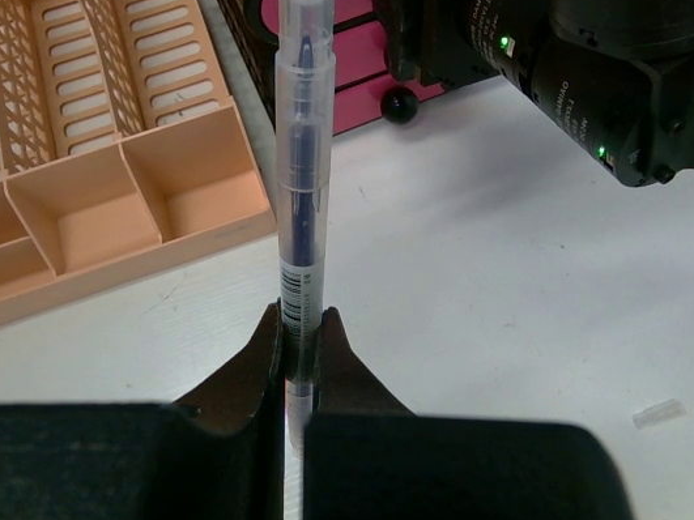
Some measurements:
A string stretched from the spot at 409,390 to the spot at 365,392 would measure 0.296 m.
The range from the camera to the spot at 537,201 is 0.417 m.
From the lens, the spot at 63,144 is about 0.437 m away.
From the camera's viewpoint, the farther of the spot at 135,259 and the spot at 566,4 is the spot at 135,259.
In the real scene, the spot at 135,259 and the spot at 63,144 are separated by 0.155 m, point to point.
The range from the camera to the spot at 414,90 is 0.412 m.
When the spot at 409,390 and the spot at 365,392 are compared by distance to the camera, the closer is the spot at 365,392.
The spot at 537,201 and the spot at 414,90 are 0.133 m apart.
